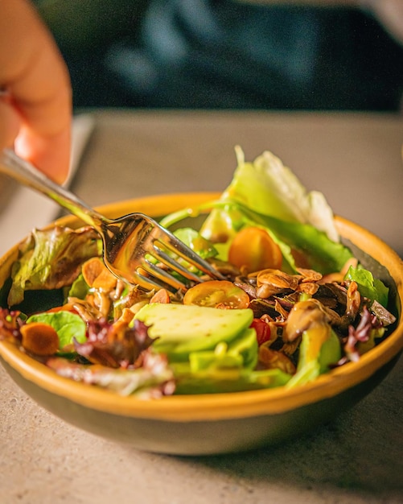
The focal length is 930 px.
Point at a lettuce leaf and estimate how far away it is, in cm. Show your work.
Position in the image: (278, 193)
Edges: (236, 170), (338, 233)
Span in the image = √((338 - 236)² + (233 - 170)²) = 120 px
Real span ≈ 6.1 cm
Distance from the camera = focal length × real span / span in the image = 930 × 6.1 / 120 = 47.3 cm
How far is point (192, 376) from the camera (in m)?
0.336
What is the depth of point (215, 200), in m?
0.464
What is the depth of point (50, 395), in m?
0.338
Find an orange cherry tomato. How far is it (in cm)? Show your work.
Position in the image: (217, 295)
Edges: (185, 294), (248, 297)
Span in the image = √((248 - 185)² + (297 - 294)²) = 63 px
Real span ≈ 2.7 cm
Distance from the camera = focal length × real span / span in the image = 930 × 2.7 / 63 = 39.9 cm
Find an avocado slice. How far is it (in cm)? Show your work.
Position in the image: (191, 327)
Edges: (135, 318), (250, 324)
Span in the image = √((250 - 135)² + (324 - 318)²) = 115 px
Real span ≈ 4.4 cm
Distance from the camera = focal length × real span / span in the image = 930 × 4.4 / 115 = 35.6 cm
